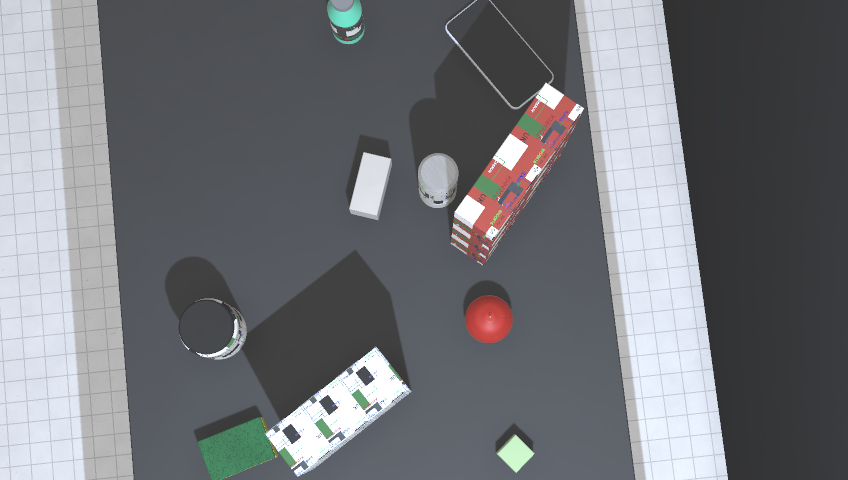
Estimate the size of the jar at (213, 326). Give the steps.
Actual size: about 7.6 cm
Opposite edges: (199, 355), (225, 303)
Apparent size = sqrt((225 - 199)^2 + (355 - 303)^2) = 58 px
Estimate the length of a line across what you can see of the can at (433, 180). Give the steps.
Actual size: about 5.1 cm
Opposite edges: (418, 180), (457, 180)
Apparent size = 457 - 418 = 39 px
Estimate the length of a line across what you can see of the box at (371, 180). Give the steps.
Actual size: about 8.6 cm
Opposite edges: (363, 216), (377, 156)
Apparent size = sqrt((377 - 363)^2 + (216 - 156)^2) = 62 px
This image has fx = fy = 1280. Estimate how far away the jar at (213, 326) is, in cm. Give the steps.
Distance = focal length * actual size / apparent size = 1280 * 7.6 / 58 = 167.7 cm
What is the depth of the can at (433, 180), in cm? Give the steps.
Distance = focal length * actual size / apparent size = 1280 * 5.1 / 39 = 167.4 cm
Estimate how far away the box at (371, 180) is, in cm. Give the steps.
Distance = focal length * actual size / apparent size = 1280 * 8.6 / 62 = 177.5 cm
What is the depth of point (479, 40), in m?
1.825
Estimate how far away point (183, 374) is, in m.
1.772
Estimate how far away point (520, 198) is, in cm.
151.1
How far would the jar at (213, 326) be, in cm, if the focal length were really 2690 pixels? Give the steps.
Distance = focal length * actual size / apparent size = 2690 * 7.6 / 58 = 352.5 cm
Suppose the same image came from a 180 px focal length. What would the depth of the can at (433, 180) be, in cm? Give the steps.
Distance = focal length * actual size / apparent size = 180 * 5.1 / 39 = 23.5 cm
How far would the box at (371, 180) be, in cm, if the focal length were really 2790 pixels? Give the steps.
Distance = focal length * actual size / apparent size = 2790 * 8.6 / 62 = 387.0 cm
